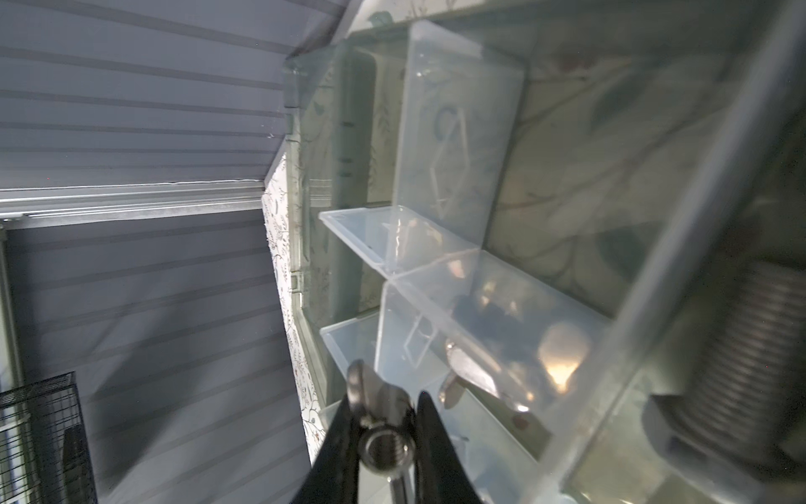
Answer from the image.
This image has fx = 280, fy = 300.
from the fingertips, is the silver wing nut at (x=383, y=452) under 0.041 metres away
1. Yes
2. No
1.
